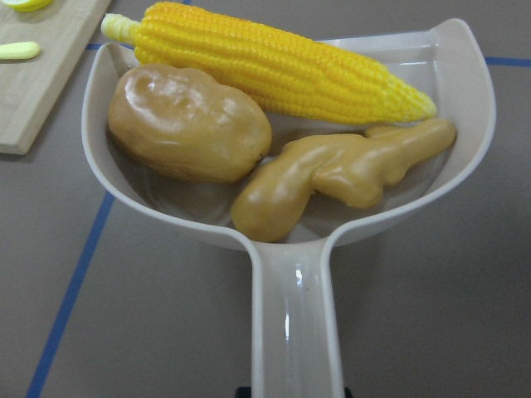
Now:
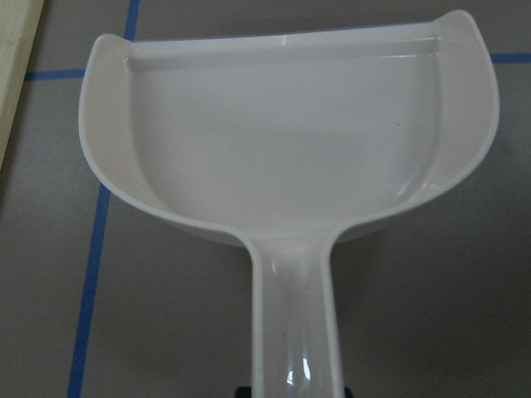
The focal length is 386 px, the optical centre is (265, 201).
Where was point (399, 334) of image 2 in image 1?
[394, 270]
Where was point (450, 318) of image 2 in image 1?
[446, 263]
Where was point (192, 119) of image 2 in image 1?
hidden
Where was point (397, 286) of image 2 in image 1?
[396, 229]
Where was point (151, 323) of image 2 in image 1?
[164, 234]
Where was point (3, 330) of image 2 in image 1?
[37, 225]
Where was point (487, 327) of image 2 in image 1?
[483, 274]
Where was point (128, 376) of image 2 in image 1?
[134, 275]
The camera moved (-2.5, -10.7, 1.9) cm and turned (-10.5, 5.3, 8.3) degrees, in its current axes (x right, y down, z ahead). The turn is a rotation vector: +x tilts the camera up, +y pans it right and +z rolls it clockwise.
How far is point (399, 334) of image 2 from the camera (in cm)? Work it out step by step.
Same point in image 1: (394, 270)
Lens distortion: small
Without the rotation = (394, 270) rotated by (10.5, -5.3, -8.3) degrees = (357, 182)
Parallax in y = 182 − 334 = -152 px
Pixels from centre = 182 − 201 = -19 px
Depth = (focal length × move down − pixels from centre × move ahead) ÷ parallax = (386 × (-10.7) − (-19) × 1.9) ÷ (-152) = (-4130.2 − (-36.1)) ÷ (-152) = -4094.1 ÷ (-152) = 26.9 cm
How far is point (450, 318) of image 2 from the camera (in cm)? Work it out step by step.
Same point in image 1: (446, 263)
Lens distortion: small
Without the rotation = (446, 263) rotated by (10.5, -5.3, -8.3) degrees = (405, 168)
Parallax in y = 168 − 318 = -150 px
Pixels from centre = 168 − 201 = -33 px
Depth = (focal length × move down − pixels from centre × move ahead) ÷ parallax = (386 × (-10.7) − (-33) × 1.9) ÷ (-150) = (-4130.2 − (-62.7)) ÷ (-150) = -4067.5 ÷ (-150) = 27.1 cm
